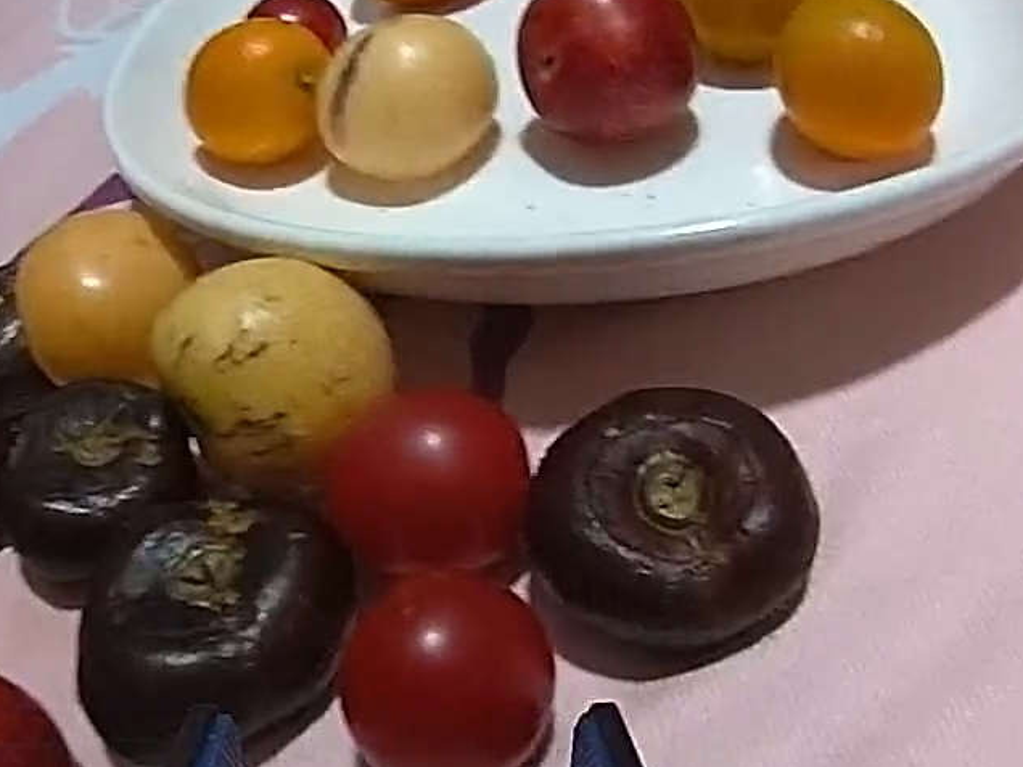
Q1. Would a person facing the camera need to reach to their left to get the orange at 862,86? Answer in JSON.
A1. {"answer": "yes"}

Q2. If you cropped rows off the bottom of the photo one at a time, which of the orange at 862,86 or the dark purple fruit at 674,528 would disappear first? Answer in JSON.
A2. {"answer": "the dark purple fruit"}

Q3. If a wiper moved rightward across the whole photo, which would it pass later, the orange at 862,86 or the dark purple fruit at 674,528? Answer in JSON.
A3. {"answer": "the orange"}

Q4. Suppose the dark purple fruit at 674,528 gets bumped leftward in the photo. Does that move it toward the centre? Answer in JSON.
A4. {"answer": "yes"}

